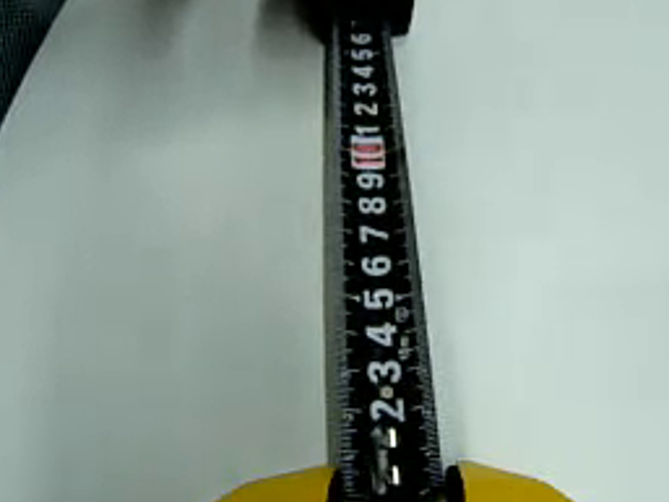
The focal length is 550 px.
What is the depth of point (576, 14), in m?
0.216
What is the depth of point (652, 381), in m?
0.133
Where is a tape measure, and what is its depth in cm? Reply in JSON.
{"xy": [383, 427], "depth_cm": 11.4}
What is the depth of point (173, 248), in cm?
16.5
